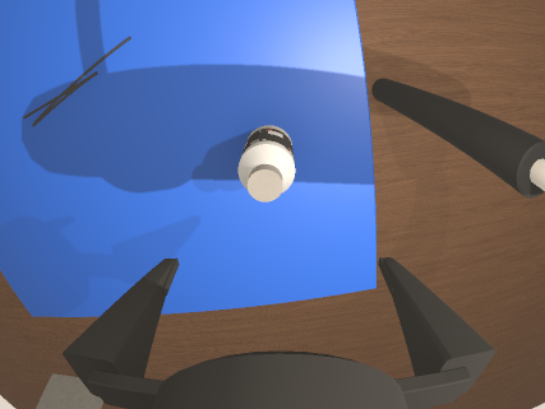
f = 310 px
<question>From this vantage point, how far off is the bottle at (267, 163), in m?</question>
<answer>Approximately 0.269 metres.</answer>
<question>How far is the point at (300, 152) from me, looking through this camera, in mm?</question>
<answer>I'd estimate 362 millimetres.</answer>
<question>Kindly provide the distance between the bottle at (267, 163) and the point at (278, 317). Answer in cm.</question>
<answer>Straight line: 145.4 centimetres.</answer>
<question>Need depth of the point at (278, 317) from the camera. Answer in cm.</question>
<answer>Close to 157.8 centimetres.</answer>
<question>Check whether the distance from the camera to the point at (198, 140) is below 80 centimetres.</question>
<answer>Yep</answer>
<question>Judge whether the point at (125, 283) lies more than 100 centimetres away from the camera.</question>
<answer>Nope</answer>
